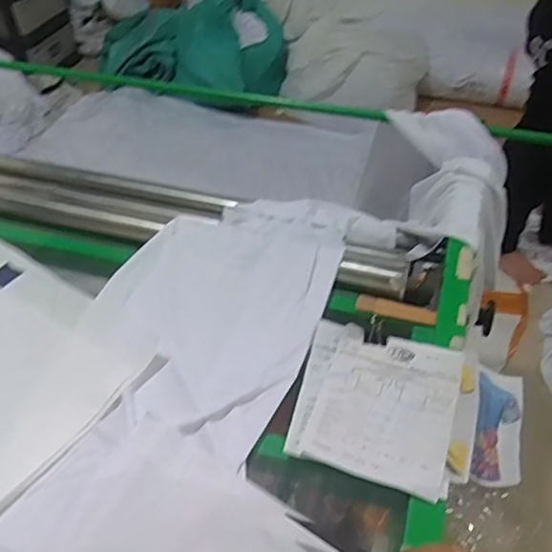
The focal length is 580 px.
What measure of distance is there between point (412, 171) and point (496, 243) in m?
0.232

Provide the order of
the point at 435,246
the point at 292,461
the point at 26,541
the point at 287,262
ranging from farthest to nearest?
1. the point at 435,246
2. the point at 287,262
3. the point at 292,461
4. the point at 26,541

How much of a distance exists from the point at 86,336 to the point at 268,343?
0.252 meters

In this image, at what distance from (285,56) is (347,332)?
208.0 centimetres

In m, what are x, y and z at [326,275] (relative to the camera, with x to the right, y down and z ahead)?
(0.076, -0.001, 0.879)

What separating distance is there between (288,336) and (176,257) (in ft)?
0.764

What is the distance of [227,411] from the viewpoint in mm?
720

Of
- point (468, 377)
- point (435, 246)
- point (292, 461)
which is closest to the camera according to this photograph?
point (292, 461)

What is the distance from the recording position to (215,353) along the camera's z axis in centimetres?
77.7

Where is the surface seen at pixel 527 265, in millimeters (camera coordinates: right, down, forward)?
(901, -36, 2083)

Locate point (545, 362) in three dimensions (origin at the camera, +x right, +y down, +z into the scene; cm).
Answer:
(83.4, 26.7, 179.7)

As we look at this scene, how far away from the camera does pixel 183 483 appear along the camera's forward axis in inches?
25.13

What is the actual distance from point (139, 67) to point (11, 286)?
190.6cm

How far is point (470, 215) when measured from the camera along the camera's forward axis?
100.3 cm

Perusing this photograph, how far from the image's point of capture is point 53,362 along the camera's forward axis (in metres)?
0.786

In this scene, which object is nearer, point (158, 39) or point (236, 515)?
point (236, 515)

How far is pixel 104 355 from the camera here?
2.584ft

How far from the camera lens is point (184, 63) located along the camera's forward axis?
239.0cm

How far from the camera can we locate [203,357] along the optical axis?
0.771m

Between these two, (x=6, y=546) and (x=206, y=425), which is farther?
(x=206, y=425)

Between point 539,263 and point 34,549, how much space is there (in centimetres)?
193.4

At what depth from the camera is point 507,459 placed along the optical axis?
704 millimetres

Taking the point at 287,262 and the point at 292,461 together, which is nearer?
the point at 292,461
